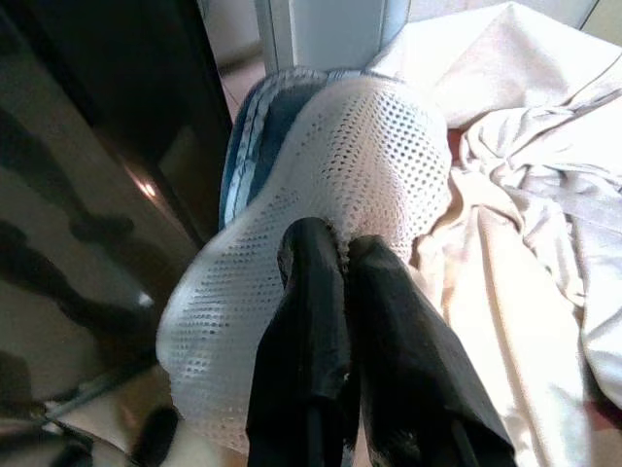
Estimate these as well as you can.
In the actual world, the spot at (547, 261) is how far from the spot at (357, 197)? About 24.3 cm.
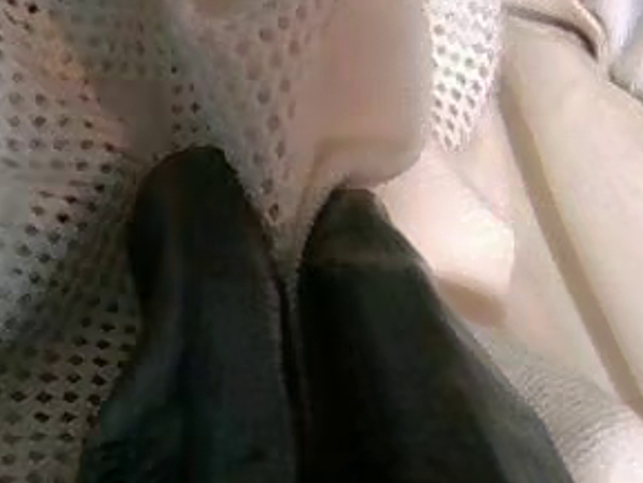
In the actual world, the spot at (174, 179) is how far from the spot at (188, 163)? About 0.3 cm.
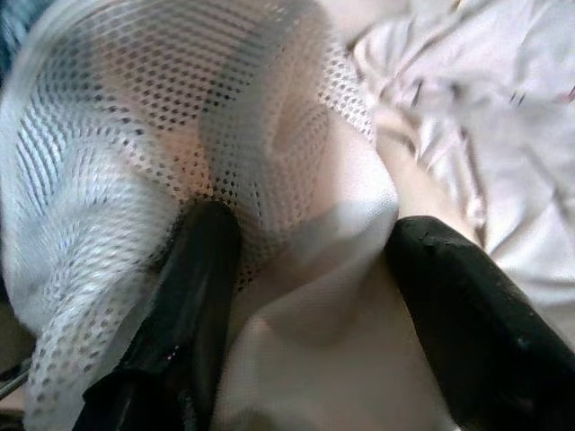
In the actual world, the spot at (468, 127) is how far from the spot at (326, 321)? About 22.9 cm.
